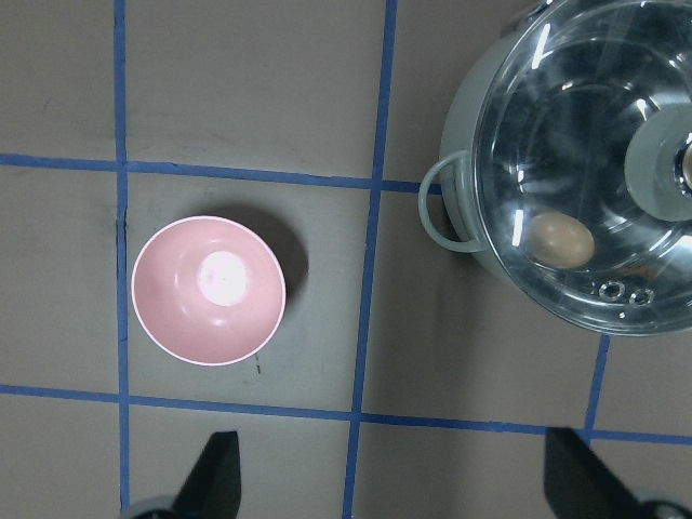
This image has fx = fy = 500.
How much do the fingers need to go left or right to get in line with the egg located at (x=558, y=240)? Tell me briefly.
Answer: Something like 15.6 centimeters right.
What is the two-direction offset between the gripper axis and the bowl located at (x=208, y=278)? Answer in a sentence.
Answer: Move 14.8 centimeters left and 0.7 centimeters up.
Give the sideways, vertical and forward/back distances from the fingertips to the lid located at (x=582, y=156). Answer in a sentence.
Answer: 17.9 centimeters right, 11.7 centimeters up and 26.3 centimeters forward to get there.
Along the line the hand is pointing, how far ahead of the fingertips does the bowl located at (x=208, y=278) lie? Tell me briefly.
Answer: Roughly 32.3 centimeters.
What advance is still needed to bring the fingertips level with the egg located at (x=558, y=240)? Tell me briefly.
Answer: Close to 24.8 centimeters.
